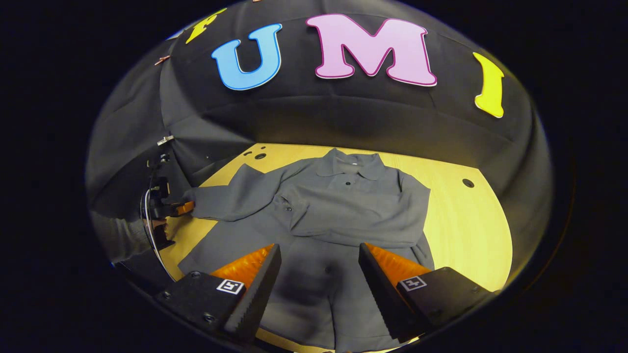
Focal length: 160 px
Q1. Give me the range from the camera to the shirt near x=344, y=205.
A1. Somewhere near 36.7cm.

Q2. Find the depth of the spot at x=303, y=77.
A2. Roughly 40.1cm from the viewpoint.

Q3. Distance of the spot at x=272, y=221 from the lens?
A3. Its depth is about 34.2cm.

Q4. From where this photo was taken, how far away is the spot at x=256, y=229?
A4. Maybe 32.3cm.

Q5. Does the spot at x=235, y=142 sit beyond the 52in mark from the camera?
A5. no

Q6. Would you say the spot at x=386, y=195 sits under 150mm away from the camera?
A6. no

